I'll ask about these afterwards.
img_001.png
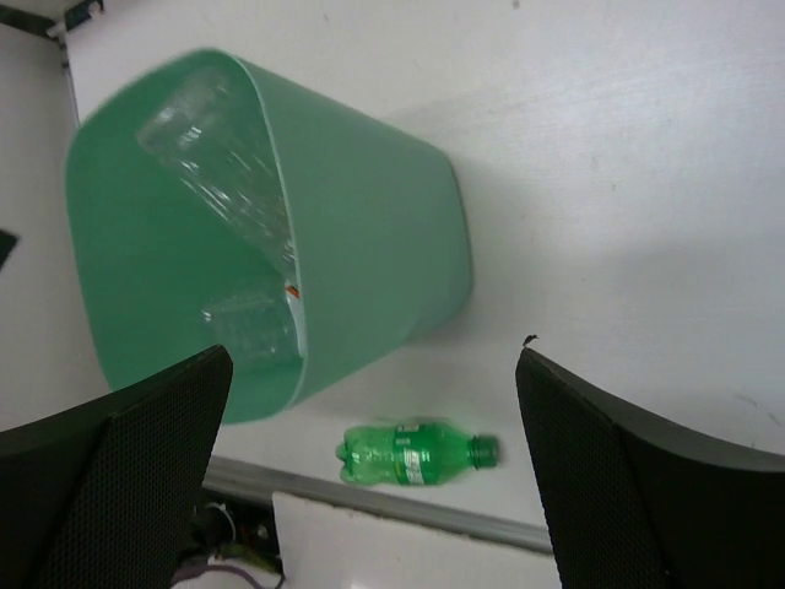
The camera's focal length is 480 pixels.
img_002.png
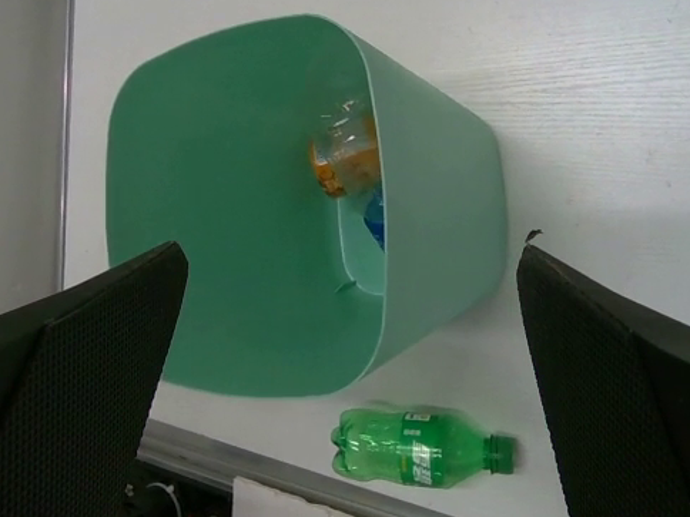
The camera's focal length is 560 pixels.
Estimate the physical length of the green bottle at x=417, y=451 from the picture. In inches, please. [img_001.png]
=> ~6.5 inches
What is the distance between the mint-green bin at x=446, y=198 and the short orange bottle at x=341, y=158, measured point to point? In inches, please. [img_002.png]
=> ~6.8 inches
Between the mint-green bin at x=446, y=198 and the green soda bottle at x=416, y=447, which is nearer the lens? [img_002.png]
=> the mint-green bin
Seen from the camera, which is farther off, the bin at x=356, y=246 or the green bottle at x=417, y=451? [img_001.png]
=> the green bottle
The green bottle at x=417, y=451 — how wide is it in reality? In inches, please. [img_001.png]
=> ~2.4 inches
